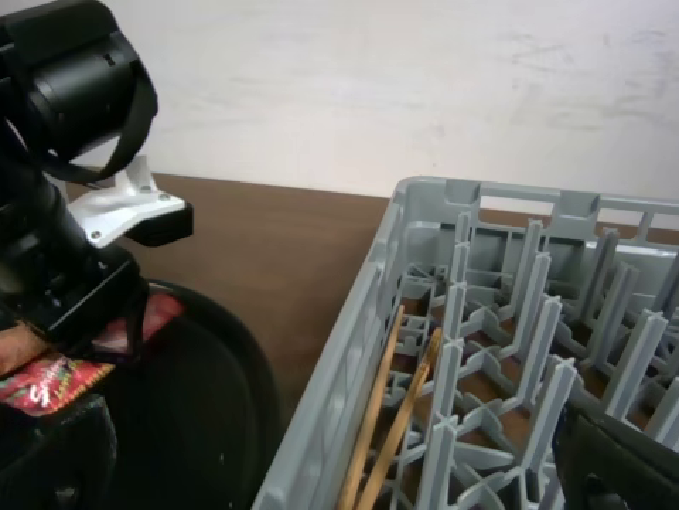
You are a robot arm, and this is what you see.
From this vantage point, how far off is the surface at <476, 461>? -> Measured from the camera, the surface at <476, 461> is 10.3 inches away.
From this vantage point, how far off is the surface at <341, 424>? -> Measured from the camera, the surface at <341, 424> is 8.9 inches away.
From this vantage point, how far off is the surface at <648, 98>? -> Measured from the camera, the surface at <648, 98> is 20.1 inches away.
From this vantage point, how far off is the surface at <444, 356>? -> Measured from the camera, the surface at <444, 356> is 9.5 inches away.
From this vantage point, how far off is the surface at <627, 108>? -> Measured from the camera, the surface at <627, 108> is 20.5 inches away.
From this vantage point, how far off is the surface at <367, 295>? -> Measured from the camera, the surface at <367, 295> is 10.3 inches away.
